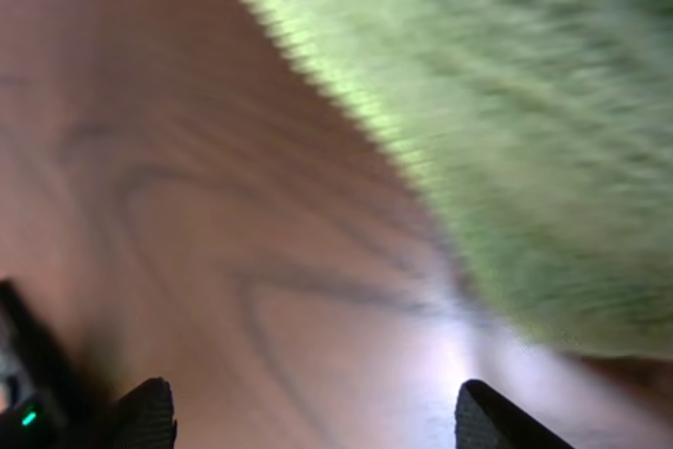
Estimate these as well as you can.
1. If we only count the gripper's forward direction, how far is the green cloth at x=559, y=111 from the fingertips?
roughly 30 mm
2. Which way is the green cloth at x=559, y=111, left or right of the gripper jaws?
right
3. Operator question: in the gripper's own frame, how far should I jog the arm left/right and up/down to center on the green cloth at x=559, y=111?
right 55 mm, then up 58 mm
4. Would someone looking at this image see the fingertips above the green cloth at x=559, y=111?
no
